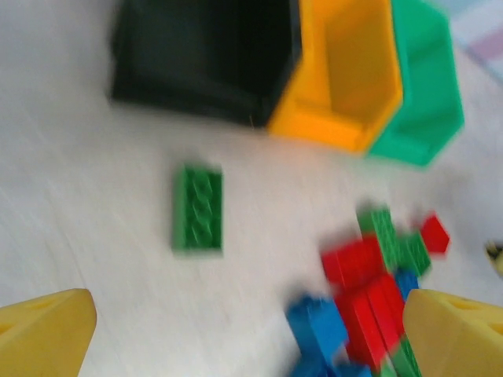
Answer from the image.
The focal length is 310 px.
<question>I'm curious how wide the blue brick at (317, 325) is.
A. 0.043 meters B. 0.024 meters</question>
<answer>A.</answer>
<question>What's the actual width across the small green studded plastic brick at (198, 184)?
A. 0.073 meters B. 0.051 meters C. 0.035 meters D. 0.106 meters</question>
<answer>C.</answer>
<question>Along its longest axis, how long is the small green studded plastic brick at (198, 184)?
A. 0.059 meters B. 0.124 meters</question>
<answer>A.</answer>
